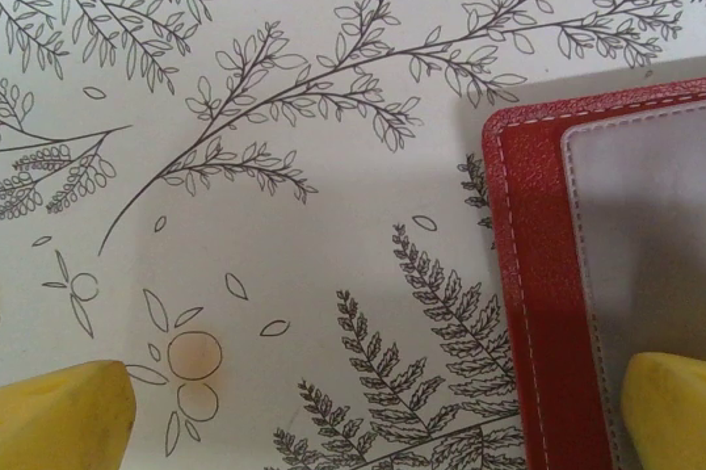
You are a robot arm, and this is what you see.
Input: Is the red card holder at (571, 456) left or right of the gripper, and by how much? Use cm. No need to be exact. Say it as you would aloud.
Output: right four centimetres
